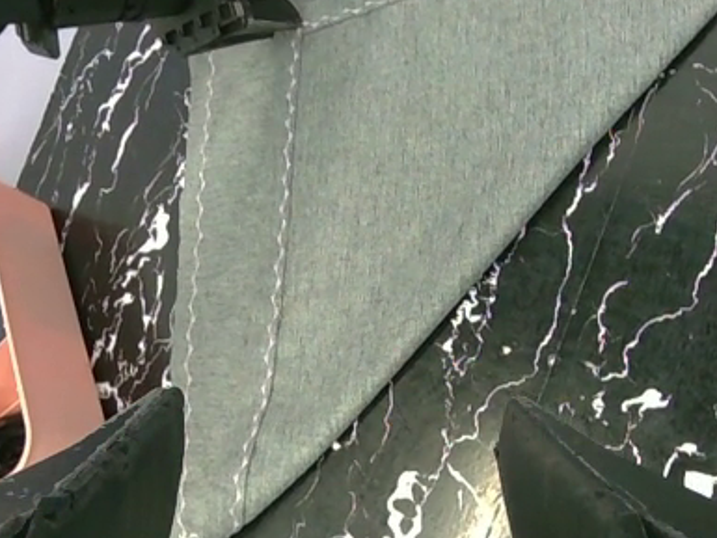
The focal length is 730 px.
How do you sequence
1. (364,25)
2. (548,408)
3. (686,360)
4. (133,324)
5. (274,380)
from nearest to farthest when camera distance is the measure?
(686,360) → (548,408) → (274,380) → (364,25) → (133,324)

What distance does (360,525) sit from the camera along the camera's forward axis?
43.7 centimetres

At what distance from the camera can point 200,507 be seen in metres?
0.50

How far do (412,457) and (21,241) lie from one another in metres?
0.40

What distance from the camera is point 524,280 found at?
42.6 cm

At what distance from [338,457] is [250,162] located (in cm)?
24.1

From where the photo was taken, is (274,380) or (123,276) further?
(123,276)

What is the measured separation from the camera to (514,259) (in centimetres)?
43.3

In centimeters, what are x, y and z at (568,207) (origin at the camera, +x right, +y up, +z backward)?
(12.0, 3.5, -42.4)

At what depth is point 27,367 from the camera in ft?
1.74

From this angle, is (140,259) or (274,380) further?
(140,259)

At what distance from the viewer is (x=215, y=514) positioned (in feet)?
1.62

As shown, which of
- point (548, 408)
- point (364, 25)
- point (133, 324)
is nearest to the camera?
point (548, 408)

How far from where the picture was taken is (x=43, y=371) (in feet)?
1.79

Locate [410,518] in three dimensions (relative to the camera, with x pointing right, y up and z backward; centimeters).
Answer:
(3.0, -14.7, -42.0)

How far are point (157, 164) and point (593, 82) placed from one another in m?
0.37

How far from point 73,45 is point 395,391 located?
0.54m

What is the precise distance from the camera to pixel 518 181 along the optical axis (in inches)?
17.46

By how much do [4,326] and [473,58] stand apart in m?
0.41

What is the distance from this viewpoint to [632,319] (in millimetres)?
387

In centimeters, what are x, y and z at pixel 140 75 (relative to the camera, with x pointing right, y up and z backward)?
(-20.2, 17.8, -68.0)

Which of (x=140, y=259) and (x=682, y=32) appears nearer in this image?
(x=682, y=32)

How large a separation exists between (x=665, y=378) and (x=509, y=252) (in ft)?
0.38
